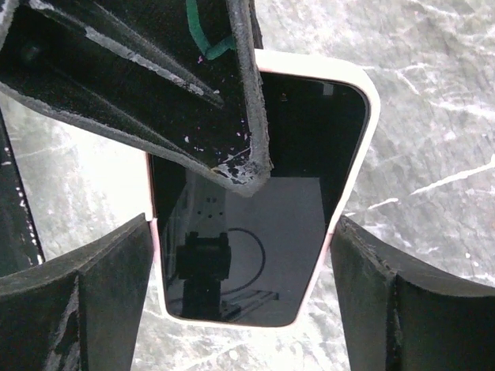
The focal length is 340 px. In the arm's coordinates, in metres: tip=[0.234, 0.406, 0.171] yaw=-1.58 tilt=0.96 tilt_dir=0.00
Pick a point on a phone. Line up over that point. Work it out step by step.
Phone: pixel (242, 245)
Spot straight below the gripper: (246, 222)
Error right in the picture ≈ -0.002 m
Error up in the picture ≈ -0.009 m
Picture right, in the arm's axes = (cos(yaw), sin(yaw)) = (cos(-1.58), sin(-1.58)) = (-0.009, -1.000)
Picture up, in the arm's axes = (-sin(yaw), cos(yaw)) = (1.000, -0.009)
Move = error right · picture right + error up · picture up = -0.002 · (-0.009, -1.000) + (-0.009) · (1.000, -0.009) = (-0.009, 0.002) m
New position = tip + move = (0.234, 0.406) + (-0.009, 0.002) = (0.225, 0.408) m
Length of the move = √((-0.009)² + 0.002²) = 0.009 m
Lined up before moving (within 0.02 m)? 0.009 < 0.02, so yes
